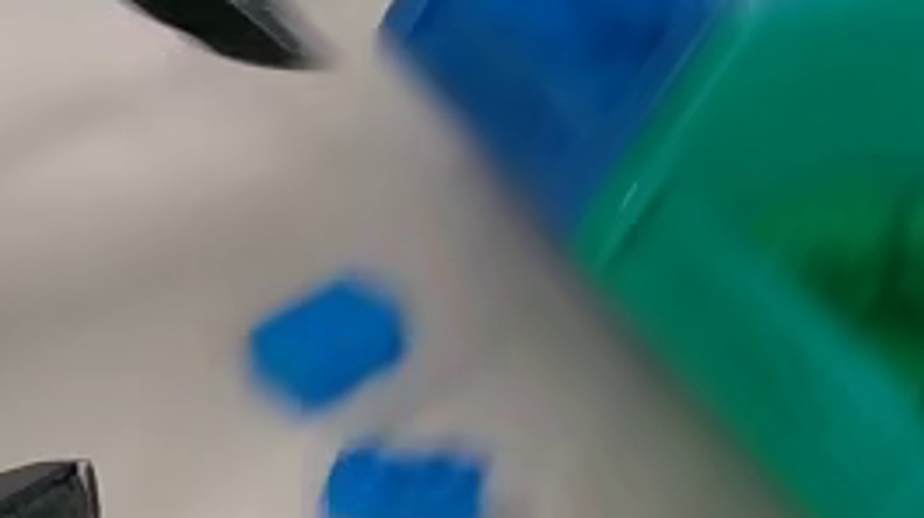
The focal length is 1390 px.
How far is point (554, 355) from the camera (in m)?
0.32
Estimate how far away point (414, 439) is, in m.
0.30
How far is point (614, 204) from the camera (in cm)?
29.5
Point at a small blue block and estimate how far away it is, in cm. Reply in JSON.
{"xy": [341, 337], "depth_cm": 30.6}
